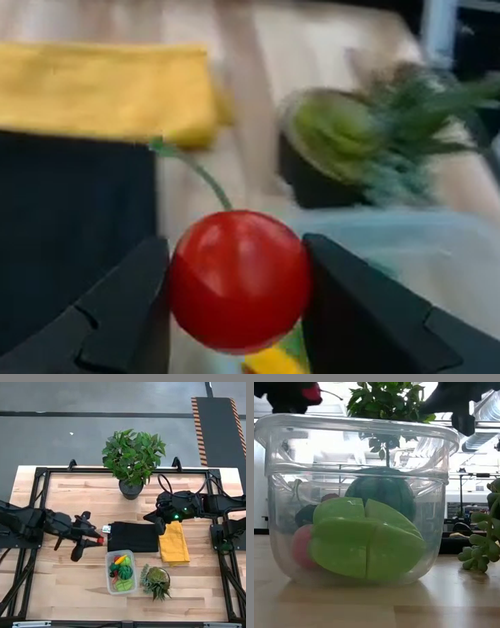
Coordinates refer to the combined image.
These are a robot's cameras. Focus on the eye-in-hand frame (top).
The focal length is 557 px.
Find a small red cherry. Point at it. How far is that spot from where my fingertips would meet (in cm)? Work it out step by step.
Where the fingertips would meet: pixel (245, 265), depth ≈ 11.0 cm
Small red cherry: pixel (237, 280), depth ≈ 8.9 cm
Ahead = object depth − fingertip depth = 8.9 − 11.0 = -2.1 cm
Right of the fingertips ≈ -0.3 cm
Down from the fingertips ≈ -0.1 cm
Total distance = √(ahead² + right² + down²) = √((-2.1)² + (-0.3)² + (-0.1)²) = 2.1 cm
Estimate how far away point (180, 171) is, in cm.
41.8
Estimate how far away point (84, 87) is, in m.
0.456
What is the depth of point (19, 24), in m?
0.514
